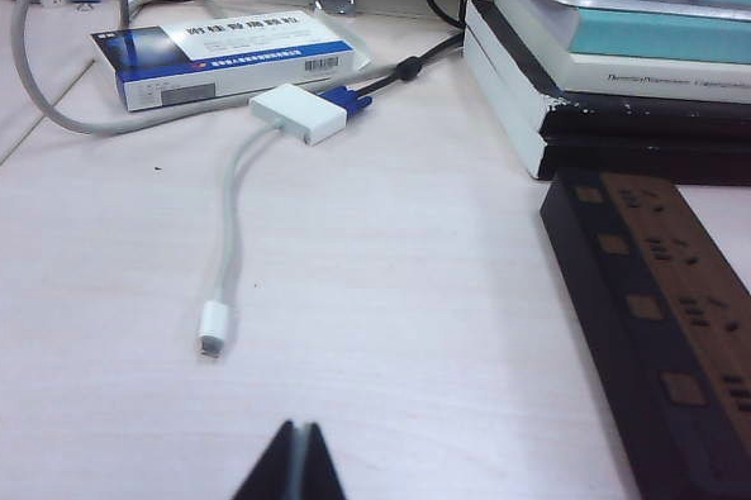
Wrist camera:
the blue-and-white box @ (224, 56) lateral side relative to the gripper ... left
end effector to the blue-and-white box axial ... 38 centimeters
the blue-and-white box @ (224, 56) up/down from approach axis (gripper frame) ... down by 4 centimeters
